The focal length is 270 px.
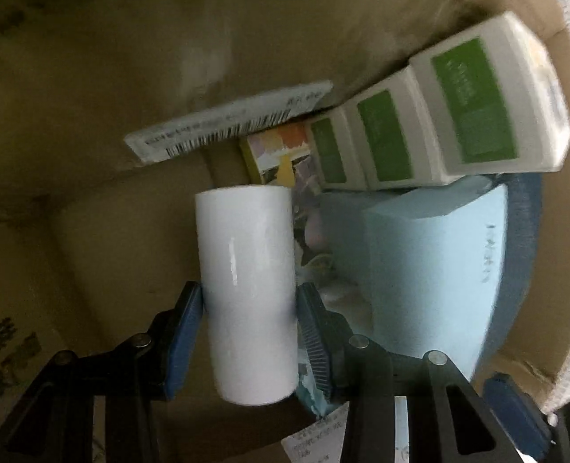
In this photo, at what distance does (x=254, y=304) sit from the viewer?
98 mm

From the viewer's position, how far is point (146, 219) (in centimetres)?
16.0

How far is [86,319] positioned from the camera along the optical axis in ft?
0.51

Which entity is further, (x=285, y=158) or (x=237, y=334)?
(x=285, y=158)

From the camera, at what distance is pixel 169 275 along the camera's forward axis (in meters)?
0.17

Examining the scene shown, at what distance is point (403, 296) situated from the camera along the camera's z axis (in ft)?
0.31

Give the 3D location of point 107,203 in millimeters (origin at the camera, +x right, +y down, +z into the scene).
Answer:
(-115, -17, 149)

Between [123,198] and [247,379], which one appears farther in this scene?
[123,198]

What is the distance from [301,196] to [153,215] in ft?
0.32

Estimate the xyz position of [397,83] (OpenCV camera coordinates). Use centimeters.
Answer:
(4.3, -5.3, 8.4)

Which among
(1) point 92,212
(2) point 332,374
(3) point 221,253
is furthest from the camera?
(1) point 92,212

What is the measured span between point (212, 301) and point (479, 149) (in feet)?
0.36

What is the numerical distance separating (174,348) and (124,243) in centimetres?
11.5

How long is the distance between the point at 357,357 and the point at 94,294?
0.583 ft

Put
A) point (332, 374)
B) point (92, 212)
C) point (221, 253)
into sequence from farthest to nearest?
1. point (92, 212)
2. point (221, 253)
3. point (332, 374)

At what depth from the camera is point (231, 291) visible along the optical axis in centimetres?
9.8

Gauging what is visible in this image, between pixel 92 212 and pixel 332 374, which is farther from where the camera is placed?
pixel 92 212

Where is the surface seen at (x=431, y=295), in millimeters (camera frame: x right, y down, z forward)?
(54, 24, 88)

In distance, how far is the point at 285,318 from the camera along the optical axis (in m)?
0.10

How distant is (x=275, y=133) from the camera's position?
0.17 meters

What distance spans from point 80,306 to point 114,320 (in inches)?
1.13

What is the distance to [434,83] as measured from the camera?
72 mm

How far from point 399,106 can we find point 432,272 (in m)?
0.06
